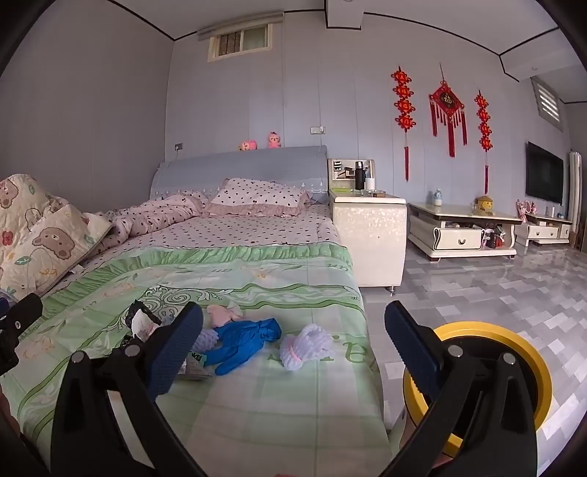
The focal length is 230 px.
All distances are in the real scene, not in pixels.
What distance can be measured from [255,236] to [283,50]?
236.9cm

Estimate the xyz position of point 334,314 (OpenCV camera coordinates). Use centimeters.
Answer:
(7.8, 14.8, 41.8)

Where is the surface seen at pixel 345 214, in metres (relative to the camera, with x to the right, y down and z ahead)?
(0.293, -0.138, 1.279)

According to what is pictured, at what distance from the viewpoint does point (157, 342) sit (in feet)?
0.213

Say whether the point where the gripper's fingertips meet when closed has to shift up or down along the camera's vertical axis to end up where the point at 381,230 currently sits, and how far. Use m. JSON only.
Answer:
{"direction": "up", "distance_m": 0.080}

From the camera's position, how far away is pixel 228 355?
30.9 cm

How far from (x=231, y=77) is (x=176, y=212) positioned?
1.824 meters

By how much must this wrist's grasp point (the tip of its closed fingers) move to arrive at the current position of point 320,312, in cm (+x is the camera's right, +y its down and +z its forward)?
(5.0, 11.0, 29.6)

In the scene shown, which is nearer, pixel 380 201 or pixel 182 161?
pixel 380 201

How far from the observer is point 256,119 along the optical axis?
7.401ft

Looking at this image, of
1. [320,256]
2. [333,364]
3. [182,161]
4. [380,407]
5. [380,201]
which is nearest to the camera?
[380,407]

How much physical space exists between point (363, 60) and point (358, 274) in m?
2.369

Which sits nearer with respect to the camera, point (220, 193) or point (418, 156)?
point (220, 193)

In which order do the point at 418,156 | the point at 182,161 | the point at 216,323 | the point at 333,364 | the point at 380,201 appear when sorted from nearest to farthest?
the point at 333,364 → the point at 216,323 → the point at 380,201 → the point at 418,156 → the point at 182,161

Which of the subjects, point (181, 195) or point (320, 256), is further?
point (181, 195)

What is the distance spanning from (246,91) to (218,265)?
91.59 inches

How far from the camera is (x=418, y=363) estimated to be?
0.068 metres

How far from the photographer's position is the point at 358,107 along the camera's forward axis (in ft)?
6.869

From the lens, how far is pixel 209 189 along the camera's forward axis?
6.826 ft

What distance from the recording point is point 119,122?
1569 millimetres

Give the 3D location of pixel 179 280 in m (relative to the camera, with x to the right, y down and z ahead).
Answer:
(-0.348, 0.126, 0.613)

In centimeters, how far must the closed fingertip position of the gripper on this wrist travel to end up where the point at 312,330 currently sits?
18.8

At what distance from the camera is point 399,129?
2095 mm

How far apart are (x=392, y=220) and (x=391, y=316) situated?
50.30 inches

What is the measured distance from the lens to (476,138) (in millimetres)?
1941

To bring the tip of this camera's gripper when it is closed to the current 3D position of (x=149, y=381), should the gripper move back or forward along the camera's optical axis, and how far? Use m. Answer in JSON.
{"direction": "back", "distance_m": 0.078}

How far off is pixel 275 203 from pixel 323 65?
1.792m
